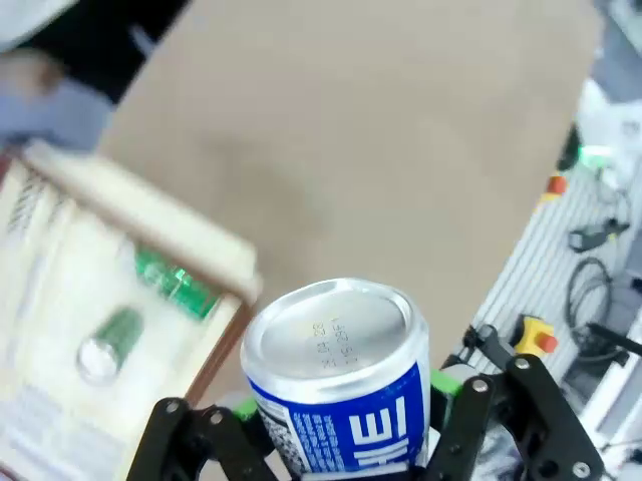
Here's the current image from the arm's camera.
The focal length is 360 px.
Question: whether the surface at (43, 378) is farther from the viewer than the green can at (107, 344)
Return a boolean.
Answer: True

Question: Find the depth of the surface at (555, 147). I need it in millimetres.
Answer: 519 millimetres

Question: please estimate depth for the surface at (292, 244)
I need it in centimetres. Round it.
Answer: 47 centimetres

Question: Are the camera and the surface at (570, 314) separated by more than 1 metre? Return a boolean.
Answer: False

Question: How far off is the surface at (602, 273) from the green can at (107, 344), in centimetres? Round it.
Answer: 106 centimetres

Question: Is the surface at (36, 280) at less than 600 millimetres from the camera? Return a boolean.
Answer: True

